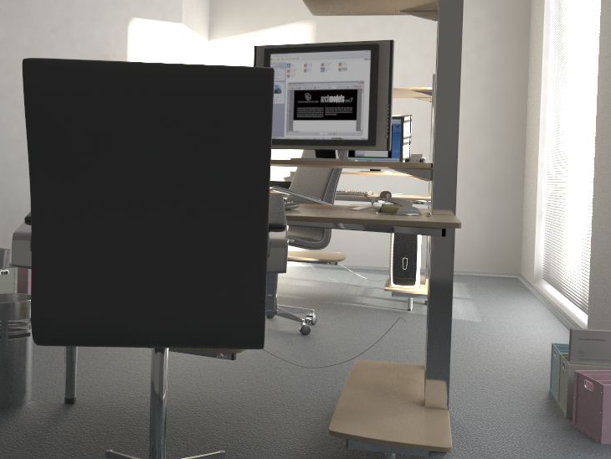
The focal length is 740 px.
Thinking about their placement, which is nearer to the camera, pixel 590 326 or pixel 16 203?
pixel 590 326

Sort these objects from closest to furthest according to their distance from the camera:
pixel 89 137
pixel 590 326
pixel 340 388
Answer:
pixel 89 137, pixel 340 388, pixel 590 326

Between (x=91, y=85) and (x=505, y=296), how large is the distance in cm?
463

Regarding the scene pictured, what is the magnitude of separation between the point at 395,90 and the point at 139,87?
3.82 metres

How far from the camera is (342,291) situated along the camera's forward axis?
555 cm

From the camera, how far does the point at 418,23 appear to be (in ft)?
22.3

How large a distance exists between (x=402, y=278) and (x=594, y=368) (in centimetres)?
221

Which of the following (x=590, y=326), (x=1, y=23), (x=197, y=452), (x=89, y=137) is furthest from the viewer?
(x=1, y=23)

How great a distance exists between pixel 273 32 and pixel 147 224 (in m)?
5.80

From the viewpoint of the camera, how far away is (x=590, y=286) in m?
3.98

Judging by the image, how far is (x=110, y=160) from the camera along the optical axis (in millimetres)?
1479

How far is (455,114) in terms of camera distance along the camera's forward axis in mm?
2248

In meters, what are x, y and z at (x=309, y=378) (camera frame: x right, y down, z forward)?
(0.02, 0.62, 3.12)

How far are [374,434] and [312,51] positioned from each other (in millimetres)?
1305

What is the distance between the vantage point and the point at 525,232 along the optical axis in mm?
6584

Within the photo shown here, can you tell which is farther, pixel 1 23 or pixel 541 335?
pixel 1 23

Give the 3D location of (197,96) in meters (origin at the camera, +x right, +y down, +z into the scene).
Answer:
(-0.21, -0.26, 1.44)

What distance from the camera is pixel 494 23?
6.69 m

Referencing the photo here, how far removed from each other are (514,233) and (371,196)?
2533 mm

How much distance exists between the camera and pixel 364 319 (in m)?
4.48

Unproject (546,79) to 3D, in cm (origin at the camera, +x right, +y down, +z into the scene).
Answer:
(192, -119, 589)

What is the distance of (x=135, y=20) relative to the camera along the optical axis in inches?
233
